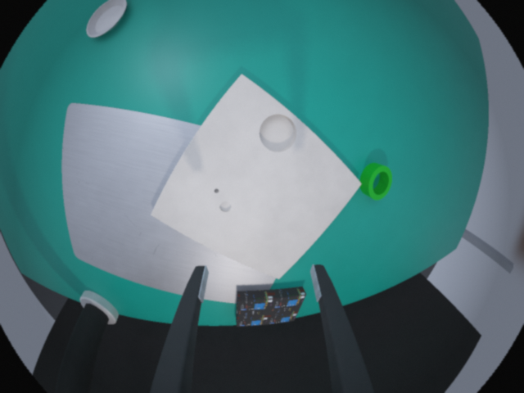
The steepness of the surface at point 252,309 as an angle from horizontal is 0°.
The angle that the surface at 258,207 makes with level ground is 0°.
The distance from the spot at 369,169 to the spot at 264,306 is 10 inches.
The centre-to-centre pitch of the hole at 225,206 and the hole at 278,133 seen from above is 4 inches.
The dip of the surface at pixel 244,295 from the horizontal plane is 89°.
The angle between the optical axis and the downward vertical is 23°.
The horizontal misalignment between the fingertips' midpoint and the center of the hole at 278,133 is 4 inches.
